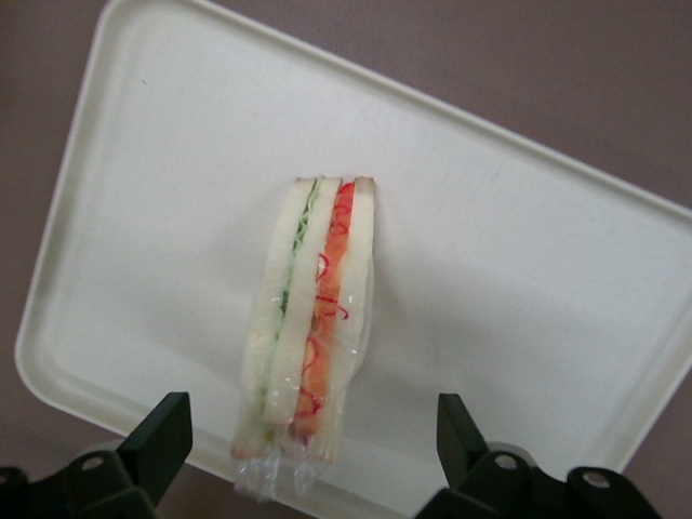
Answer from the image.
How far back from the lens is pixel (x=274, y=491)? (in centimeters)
Maybe 27.0 cm.

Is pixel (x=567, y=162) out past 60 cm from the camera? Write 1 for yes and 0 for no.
0

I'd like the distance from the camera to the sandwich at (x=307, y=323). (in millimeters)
185 mm or so.

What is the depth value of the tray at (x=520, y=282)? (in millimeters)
244 mm from the camera.

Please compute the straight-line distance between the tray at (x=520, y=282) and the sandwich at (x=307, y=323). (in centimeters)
roughly 13.3 cm

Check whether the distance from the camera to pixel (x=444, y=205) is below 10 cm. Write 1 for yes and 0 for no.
0

